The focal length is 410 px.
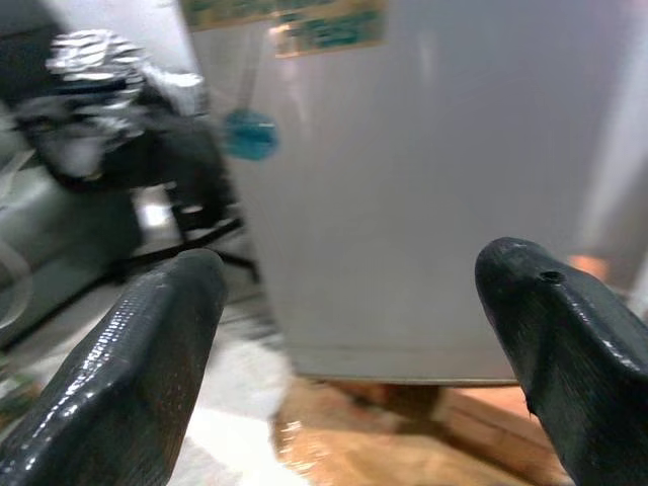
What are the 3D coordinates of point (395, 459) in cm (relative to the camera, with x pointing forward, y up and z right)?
(81.7, -42.5, 13.5)

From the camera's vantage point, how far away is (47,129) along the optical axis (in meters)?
1.02

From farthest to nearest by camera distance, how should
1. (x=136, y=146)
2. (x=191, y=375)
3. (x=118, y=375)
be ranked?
(x=136, y=146) > (x=191, y=375) > (x=118, y=375)

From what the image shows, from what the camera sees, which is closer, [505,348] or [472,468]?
[505,348]

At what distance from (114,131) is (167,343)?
106.2cm

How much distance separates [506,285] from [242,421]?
95.4cm

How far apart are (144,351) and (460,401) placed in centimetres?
79.8

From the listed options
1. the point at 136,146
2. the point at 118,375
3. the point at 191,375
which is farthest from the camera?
the point at 136,146

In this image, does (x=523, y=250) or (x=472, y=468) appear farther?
(x=472, y=468)

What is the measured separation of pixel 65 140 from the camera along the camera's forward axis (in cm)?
101.5

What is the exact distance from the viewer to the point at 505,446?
763mm

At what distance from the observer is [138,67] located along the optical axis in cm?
105.2

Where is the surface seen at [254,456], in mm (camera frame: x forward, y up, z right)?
(858, -440, -152)

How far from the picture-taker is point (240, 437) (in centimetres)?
89.6

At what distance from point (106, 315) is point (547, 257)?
0.09 m

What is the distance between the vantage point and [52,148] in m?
1.04

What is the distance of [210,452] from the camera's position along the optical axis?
0.88 m

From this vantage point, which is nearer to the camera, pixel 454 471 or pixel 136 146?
pixel 454 471

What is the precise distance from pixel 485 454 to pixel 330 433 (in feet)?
1.01

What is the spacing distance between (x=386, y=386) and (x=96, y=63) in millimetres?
1058

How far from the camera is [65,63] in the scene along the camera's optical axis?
3.359 ft

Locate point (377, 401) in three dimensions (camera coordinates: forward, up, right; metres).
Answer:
(0.910, -0.345, 0.110)

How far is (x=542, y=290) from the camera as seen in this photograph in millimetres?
75
